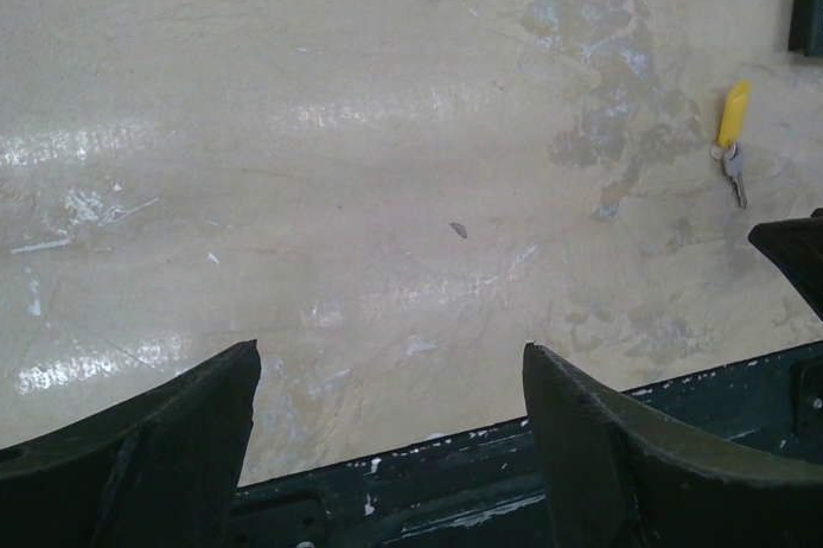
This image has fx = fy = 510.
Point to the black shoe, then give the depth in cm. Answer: This image doesn't seem to have a black shoe in it.
